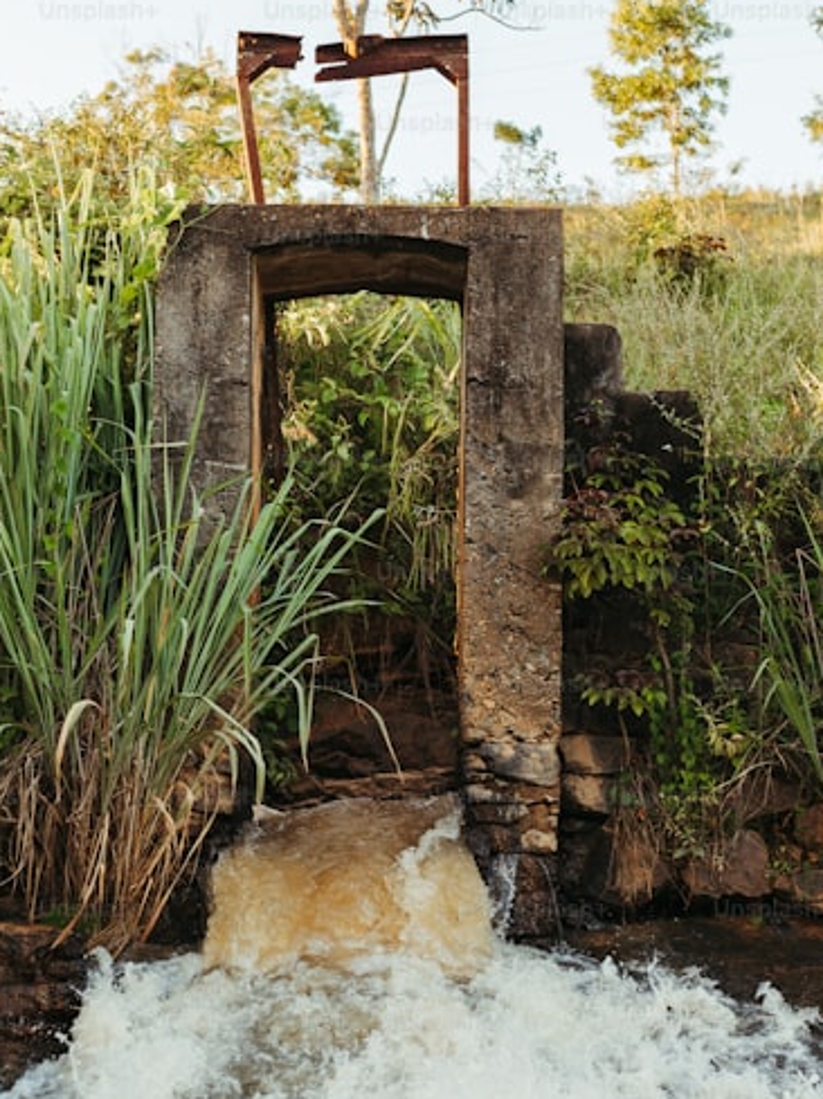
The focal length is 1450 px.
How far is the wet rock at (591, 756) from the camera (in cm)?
501.2
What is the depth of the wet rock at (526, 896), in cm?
489.8
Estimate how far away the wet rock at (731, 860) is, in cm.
479.7
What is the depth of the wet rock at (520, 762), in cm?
492.6
